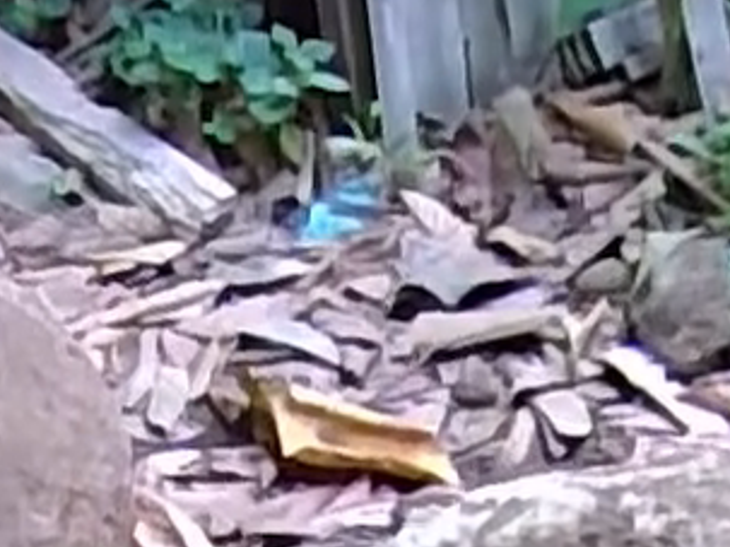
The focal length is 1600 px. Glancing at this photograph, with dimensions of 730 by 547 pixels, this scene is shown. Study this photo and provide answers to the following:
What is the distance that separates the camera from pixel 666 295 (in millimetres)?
1080

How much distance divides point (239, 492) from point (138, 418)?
9.7 centimetres

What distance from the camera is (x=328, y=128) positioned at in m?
1.20

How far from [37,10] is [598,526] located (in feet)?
3.12

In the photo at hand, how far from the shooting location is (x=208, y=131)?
3.954 feet

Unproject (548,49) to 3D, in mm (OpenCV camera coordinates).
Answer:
(154, -190, 1368)

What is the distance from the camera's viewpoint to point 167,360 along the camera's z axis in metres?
1.04

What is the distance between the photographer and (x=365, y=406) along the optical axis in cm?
102.7

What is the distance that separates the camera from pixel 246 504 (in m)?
0.93

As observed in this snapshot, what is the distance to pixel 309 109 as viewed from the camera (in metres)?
1.20

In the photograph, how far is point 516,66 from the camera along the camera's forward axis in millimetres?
1363

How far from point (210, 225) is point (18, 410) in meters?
0.42

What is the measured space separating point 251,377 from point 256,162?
257mm

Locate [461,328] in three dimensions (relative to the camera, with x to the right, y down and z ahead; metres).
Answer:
(0.064, 0.037, 1.084)

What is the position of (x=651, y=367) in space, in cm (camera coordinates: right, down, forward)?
(18.1, 5.9, 104.3)

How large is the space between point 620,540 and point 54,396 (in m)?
0.35

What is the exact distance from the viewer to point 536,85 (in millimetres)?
1361
